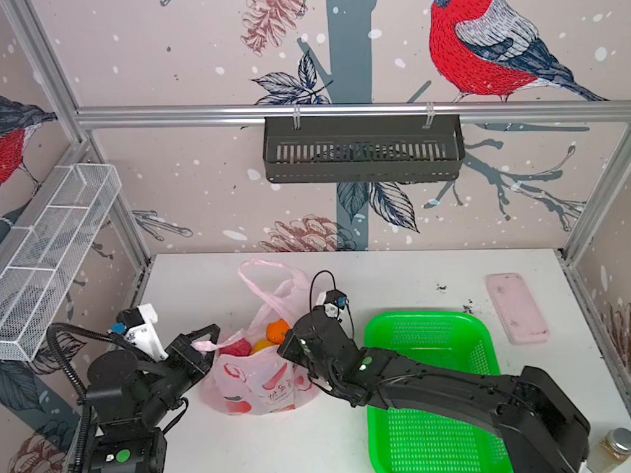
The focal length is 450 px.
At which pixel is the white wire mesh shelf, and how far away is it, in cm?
(30, 277), 77.9 cm
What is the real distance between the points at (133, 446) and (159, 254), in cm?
83.5
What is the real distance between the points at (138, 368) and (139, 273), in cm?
82.0
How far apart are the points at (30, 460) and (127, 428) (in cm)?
44.2
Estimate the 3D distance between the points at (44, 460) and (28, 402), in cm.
12.7
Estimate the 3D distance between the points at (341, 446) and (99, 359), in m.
0.514
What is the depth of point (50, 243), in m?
0.838
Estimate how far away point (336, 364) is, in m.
0.663
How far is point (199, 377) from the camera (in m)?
0.641
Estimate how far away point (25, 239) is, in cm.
77.3
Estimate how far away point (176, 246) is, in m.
1.275
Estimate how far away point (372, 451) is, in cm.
79.8
